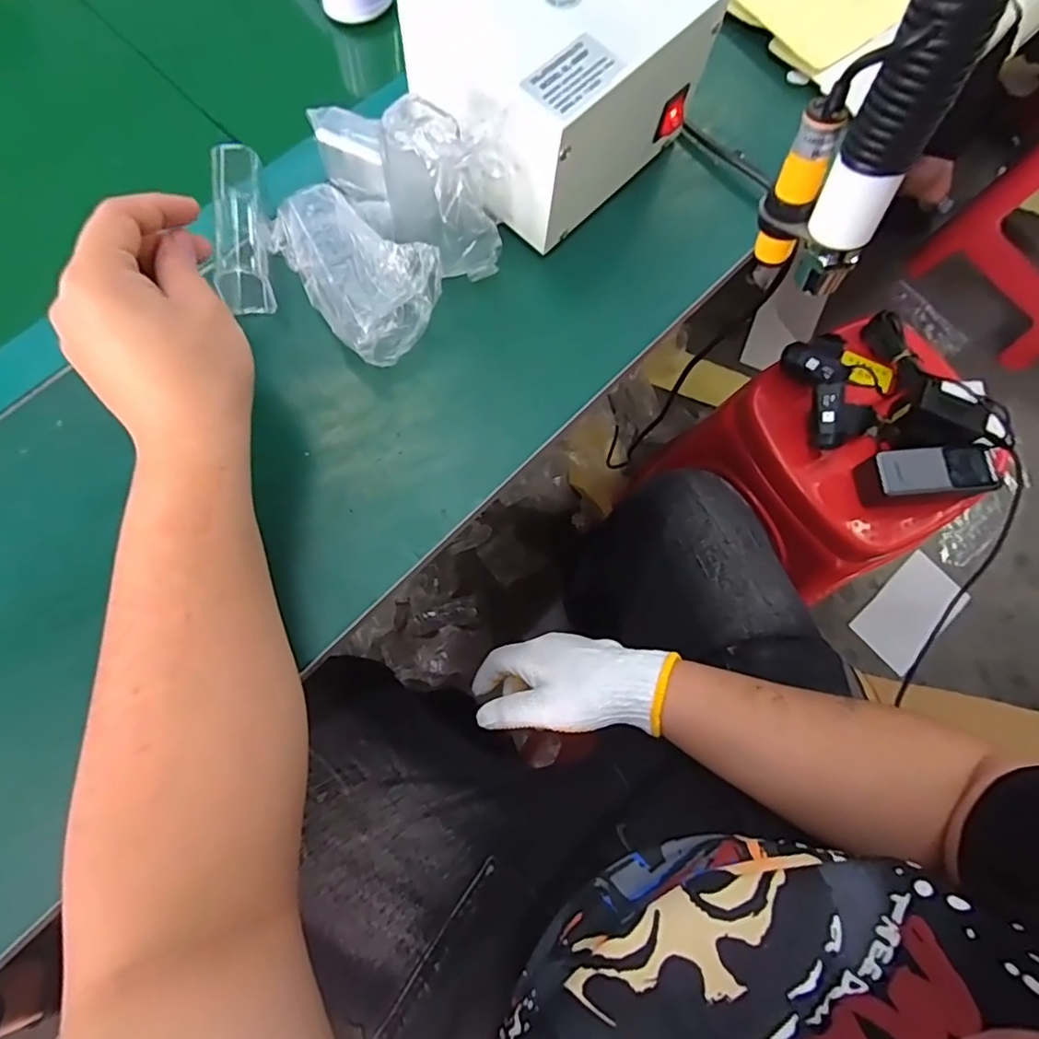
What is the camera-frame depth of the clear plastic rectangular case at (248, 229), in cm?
38.0
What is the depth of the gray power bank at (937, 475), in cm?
64.8
